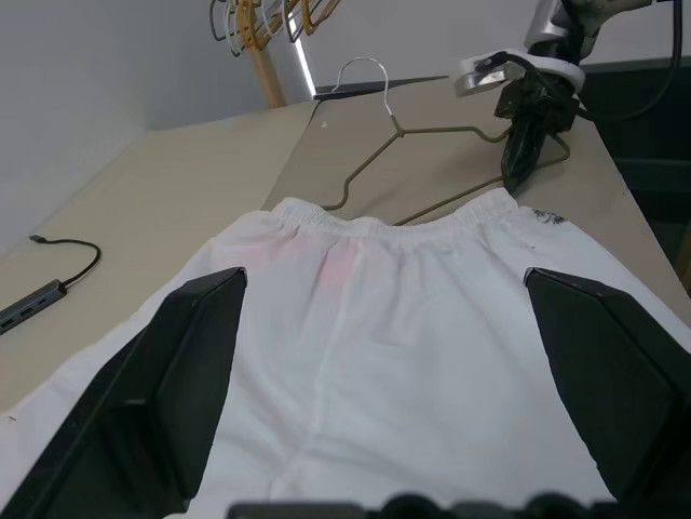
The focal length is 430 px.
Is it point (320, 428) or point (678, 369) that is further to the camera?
point (320, 428)

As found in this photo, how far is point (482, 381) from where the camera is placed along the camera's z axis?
273 millimetres

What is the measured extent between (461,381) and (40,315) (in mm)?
458

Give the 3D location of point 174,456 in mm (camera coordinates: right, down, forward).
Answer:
(-26, 31, 66)

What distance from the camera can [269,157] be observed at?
63.9 centimetres

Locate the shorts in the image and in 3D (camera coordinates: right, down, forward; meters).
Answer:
(410,358), at (0.047, 0.069, 0.298)

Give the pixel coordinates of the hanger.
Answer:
(432, 130)

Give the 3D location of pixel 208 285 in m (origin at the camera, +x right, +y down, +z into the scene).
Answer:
(-0.027, 0.005, 0.085)

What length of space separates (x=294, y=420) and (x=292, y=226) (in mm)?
218

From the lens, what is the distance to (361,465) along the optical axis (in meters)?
0.254

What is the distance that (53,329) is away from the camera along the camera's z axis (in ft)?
1.460

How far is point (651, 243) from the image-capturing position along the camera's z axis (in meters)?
0.329

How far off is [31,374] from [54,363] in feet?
0.071

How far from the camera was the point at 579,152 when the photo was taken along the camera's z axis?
0.441 m

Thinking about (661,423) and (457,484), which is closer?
(661,423)

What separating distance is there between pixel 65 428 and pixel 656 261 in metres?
0.376

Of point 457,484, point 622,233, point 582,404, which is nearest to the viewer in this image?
point 582,404

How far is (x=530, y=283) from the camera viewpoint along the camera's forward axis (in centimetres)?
10.4

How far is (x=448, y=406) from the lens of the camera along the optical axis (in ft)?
0.878
